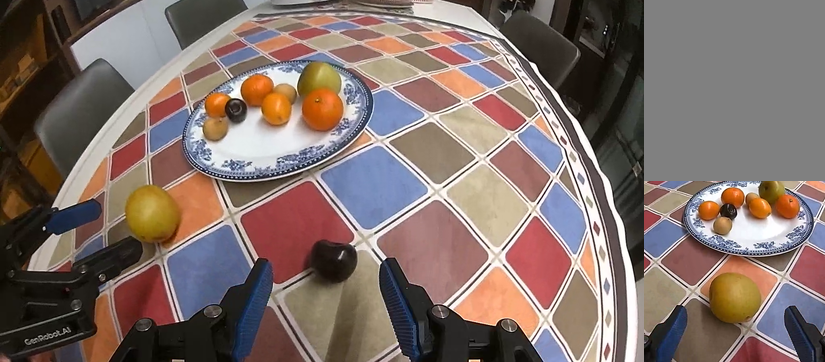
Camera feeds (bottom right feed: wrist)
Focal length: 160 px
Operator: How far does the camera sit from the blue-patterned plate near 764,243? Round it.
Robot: The blue-patterned plate near 764,243 sits about 21 cm away.
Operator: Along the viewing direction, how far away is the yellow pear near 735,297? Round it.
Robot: That's 13 cm.
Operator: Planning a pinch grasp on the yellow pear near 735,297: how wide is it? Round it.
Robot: It measures about 5 cm.
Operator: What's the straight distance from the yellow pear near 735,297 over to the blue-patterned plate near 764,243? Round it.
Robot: Roughly 11 cm in a straight line.
